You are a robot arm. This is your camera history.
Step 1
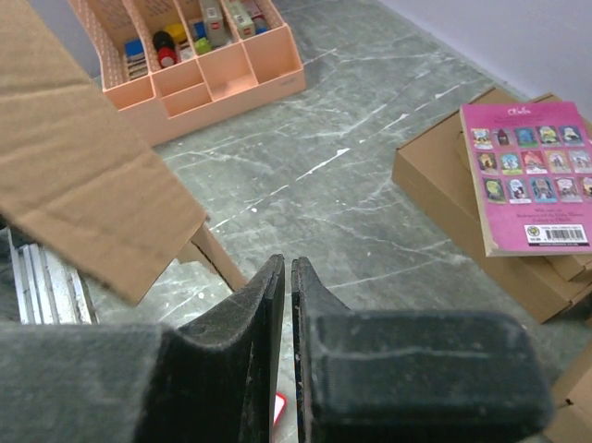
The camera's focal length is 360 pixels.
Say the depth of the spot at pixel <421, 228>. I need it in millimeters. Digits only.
482

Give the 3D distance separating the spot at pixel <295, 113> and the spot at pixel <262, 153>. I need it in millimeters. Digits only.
99

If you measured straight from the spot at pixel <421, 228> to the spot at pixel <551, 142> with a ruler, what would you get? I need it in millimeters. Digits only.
174

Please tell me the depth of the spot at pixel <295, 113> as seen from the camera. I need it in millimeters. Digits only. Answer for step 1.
625

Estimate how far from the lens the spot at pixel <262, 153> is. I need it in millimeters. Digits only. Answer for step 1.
588

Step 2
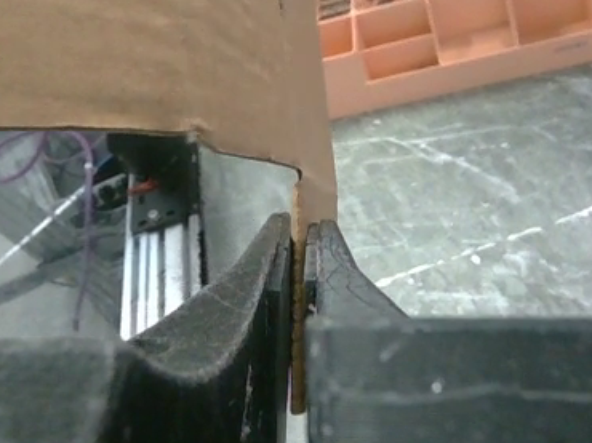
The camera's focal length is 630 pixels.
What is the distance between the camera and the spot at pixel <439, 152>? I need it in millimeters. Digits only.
630

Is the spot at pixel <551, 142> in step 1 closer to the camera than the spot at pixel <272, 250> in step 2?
Nope

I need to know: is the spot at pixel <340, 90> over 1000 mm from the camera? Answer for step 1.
Nope

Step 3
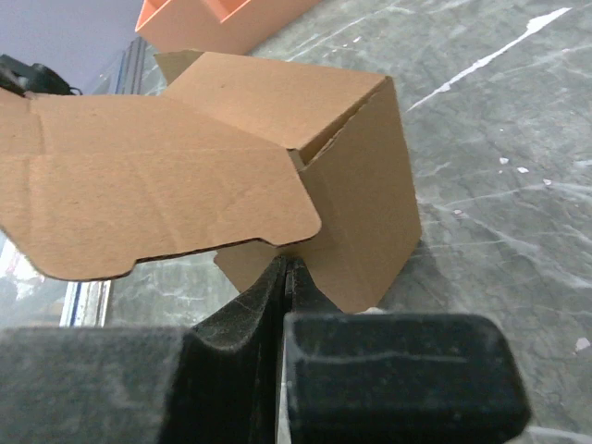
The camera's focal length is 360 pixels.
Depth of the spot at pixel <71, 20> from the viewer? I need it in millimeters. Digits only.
649

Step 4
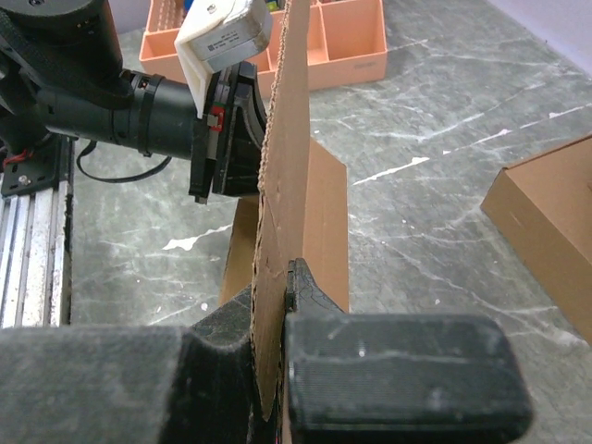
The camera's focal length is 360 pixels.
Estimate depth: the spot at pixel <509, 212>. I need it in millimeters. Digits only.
354

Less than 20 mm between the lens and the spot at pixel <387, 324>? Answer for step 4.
Nope

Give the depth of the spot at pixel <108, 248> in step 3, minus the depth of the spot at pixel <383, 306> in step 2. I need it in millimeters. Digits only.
-24

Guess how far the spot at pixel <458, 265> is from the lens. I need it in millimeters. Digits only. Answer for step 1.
449

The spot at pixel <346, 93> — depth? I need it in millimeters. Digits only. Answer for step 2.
673

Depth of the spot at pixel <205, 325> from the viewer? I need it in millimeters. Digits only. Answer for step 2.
86

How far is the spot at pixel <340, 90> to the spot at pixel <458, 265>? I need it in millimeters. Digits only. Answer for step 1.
365

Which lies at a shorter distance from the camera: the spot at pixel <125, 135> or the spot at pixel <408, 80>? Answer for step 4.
spot at pixel <125, 135>

